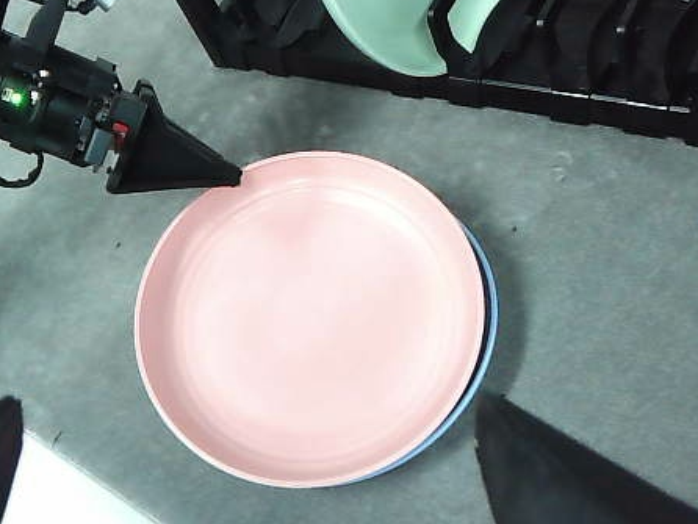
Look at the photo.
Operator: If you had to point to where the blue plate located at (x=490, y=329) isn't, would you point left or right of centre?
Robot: Left
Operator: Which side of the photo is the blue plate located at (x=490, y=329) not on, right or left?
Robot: Left
